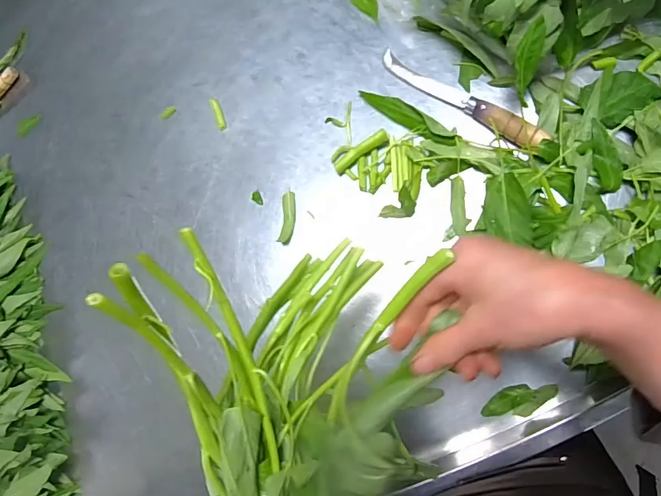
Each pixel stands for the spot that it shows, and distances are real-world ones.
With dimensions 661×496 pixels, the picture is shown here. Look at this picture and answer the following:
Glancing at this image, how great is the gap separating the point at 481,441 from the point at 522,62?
369 mm

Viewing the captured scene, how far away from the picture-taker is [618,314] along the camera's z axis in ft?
0.73

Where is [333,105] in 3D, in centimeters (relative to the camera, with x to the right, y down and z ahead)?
(0.3, -15.5, 51.3)

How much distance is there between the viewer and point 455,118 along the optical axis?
493 millimetres

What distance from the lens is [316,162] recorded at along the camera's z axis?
1.671 feet

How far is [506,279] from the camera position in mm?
247

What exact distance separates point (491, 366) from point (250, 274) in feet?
0.98

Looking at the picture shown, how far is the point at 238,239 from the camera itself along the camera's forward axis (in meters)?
0.51

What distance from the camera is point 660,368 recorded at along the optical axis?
217 mm

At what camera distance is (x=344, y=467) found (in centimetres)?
28.4

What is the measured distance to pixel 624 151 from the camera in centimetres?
43.6

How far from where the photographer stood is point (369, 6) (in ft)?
1.70

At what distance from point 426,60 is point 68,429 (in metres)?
0.64

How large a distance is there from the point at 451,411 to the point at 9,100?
30.80 inches

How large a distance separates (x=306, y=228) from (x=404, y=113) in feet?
0.51

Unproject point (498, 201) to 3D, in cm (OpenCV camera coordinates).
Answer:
(16.0, -4.6, 44.6)

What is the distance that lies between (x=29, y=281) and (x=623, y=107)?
2.513 ft

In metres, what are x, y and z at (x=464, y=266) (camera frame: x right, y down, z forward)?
(0.075, 0.010, 0.268)
